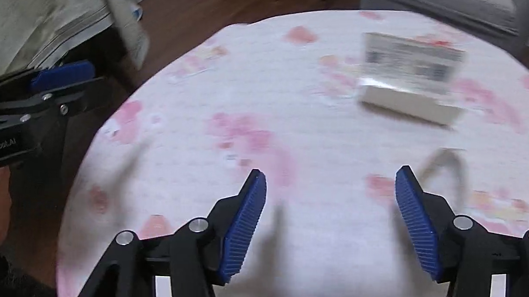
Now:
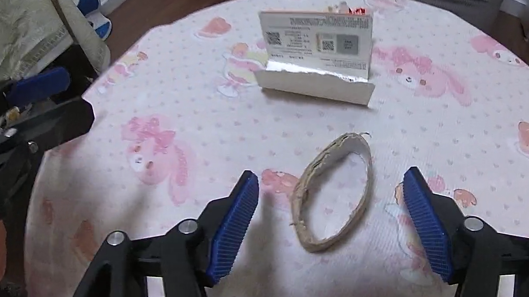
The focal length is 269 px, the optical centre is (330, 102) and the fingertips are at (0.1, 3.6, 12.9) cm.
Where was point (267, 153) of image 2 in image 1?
[370, 160]
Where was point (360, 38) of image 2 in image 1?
[451, 69]
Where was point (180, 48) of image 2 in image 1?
[264, 50]
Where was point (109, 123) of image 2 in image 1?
[187, 115]
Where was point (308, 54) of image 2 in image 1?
[403, 76]
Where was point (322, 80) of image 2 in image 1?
[421, 101]
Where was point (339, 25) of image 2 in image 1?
[436, 55]
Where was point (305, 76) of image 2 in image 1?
[408, 96]
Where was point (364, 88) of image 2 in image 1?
[454, 112]
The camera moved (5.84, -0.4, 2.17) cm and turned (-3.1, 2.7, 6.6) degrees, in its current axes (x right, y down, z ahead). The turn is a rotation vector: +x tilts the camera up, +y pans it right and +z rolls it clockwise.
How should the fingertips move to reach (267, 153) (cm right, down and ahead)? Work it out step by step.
Match in image 1: (370, 160)
Lens distortion: small
Corrected for the turn = (370, 160) rotated by (3.1, -2.7, -6.6) degrees = (362, 140)
Shift in x = 362 − 267 = 95 px
Pixels from centre = 362 − 330 = 32 px
Depth = (focal length × move right − pixels from centre × move ahead) / shift = (269 × 5.84 − 32 × 2.17) / 95 = (1570.96 − 69.44) / 95 = 1501.52 / 95 = 15.8 cm
Right of the camera = (x − centre x) × depth / focal length = (267 − 330) × 15.8 / 269 = -3.7 cm
Down from the camera = (y − centre y) × depth / focal length = (153 − 102) × 15.8 / 269 = 3.0 cm
From the fingertips = (right, down, depth) − fingertips = (-3.7, 3.0, 15.8) − (0.1, 3.6, 12.9) = (-3.8, -0.6, 2.9) cm
Between the fingers? no
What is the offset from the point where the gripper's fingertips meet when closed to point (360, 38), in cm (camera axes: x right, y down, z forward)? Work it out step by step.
Match in image 1: (451, 69)
Lens distortion: too large to triangulate
Depth ≈ 16.8 cm
Right of the camera ≈ 2.0 cm
Down from the camera ≈ -4.1 cm
From the fingertips = (right, down, depth) − fingertips = (2.0, -4.1, 16.8) − (0.1, 3.6, 12.9) = (1.9, -7.7, 3.9) cm
Between the fingers? no
